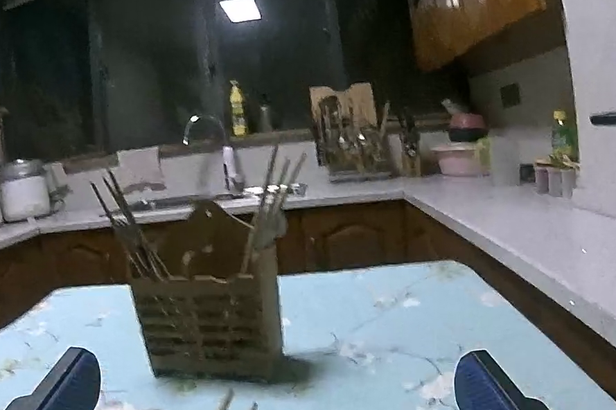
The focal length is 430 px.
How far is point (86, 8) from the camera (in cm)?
209.5
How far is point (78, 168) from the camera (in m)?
2.094
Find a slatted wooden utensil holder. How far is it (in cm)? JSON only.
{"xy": [209, 320], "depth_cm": 42.0}
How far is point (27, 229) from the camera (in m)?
1.556
